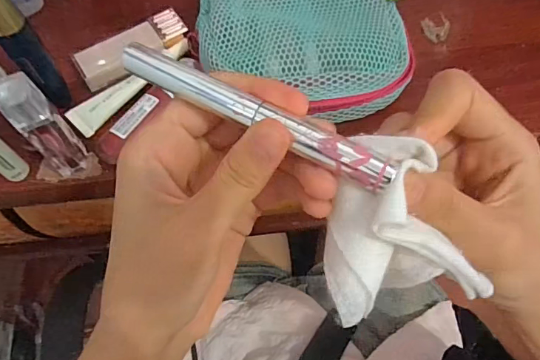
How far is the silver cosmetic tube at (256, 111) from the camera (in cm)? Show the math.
Opposite edges: (122, 55), (391, 178)
True size ≈ 10.8 cm
Size in the image = sqrt((391 - 122)^2 + (178 - 55)^2) = 296 px
Focal length ≈ 430 px
Distance = focal length * true size / size in the image = 430 * 10.8 / 296 = 15.7 cm
